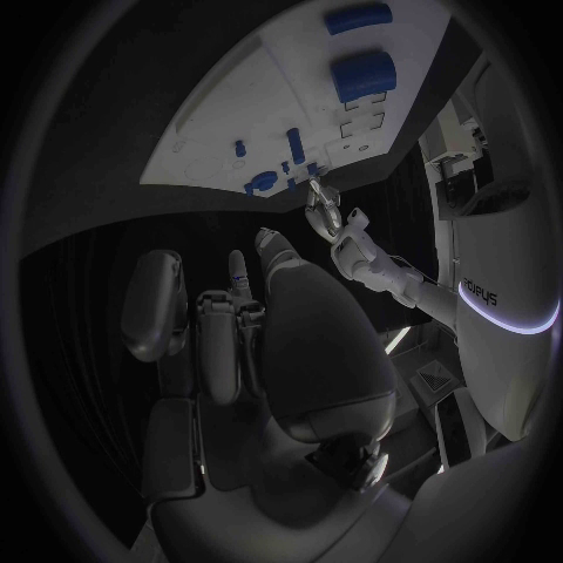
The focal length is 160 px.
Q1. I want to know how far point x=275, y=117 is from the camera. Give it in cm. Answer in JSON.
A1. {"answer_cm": 14.4}

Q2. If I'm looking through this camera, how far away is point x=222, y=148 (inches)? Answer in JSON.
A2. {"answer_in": 6.6}

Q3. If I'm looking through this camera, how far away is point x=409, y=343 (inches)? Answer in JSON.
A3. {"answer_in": 81.4}

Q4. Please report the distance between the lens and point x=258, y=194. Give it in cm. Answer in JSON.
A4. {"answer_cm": 43.6}

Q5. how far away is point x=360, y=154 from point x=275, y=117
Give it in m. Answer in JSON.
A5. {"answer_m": 0.265}

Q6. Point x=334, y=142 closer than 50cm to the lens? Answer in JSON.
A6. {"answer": true}

